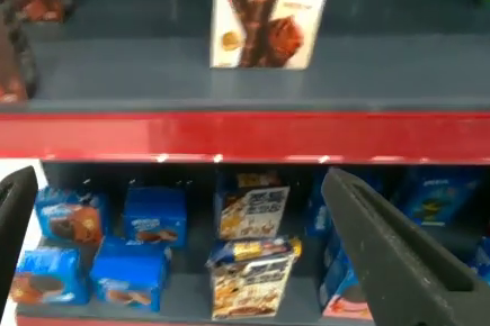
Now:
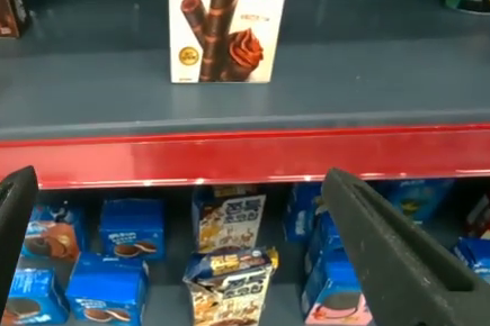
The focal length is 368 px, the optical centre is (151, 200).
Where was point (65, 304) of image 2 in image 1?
[89, 285]
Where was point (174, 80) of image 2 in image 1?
[213, 64]
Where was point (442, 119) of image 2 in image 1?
[474, 107]
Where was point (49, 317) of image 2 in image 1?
[73, 296]
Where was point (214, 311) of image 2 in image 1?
[234, 298]
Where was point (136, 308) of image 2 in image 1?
[157, 291]
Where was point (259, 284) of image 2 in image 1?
[281, 272]
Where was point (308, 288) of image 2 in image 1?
[327, 280]
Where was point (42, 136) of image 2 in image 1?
[91, 110]
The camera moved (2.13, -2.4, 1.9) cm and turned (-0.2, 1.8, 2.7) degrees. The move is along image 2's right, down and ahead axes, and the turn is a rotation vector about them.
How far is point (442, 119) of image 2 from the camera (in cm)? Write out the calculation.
In image 1: (474, 107)
Lens distortion: small
With the camera's turn undone = (474, 107) rotated by (0.2, -1.8, -2.7) degrees = (450, 94)
Parallax in y = 94 - 119 = -25 px
Pixels from centre = 94 - 200 = -106 px
Depth = (focal length × move down - pixels from centre × move ahead) / parallax = (368 × (-2.4) - (-106) × 1.9) / (-25) = (-883.2 - (-201.4)) / (-25) = -681.8 / (-25) = 27.3 cm
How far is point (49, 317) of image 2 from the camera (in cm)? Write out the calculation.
In image 1: (73, 296)
Lens distortion: small
With the camera's turn undone = (73, 296) rotated by (0.2, -1.8, -2.7) degrees = (66, 299)
Parallax in y = 299 - 317 = -18 px
Pixels from centre = 299 - 200 = 99 px
Depth = (focal length × move down - pixels from centre × move ahead) / parallax = (368 × (-2.4) - 99 × 1.9) / (-18) = (-883.2 - 188.1) / (-18) = -1071.3 / (-18) = 59.5 cm
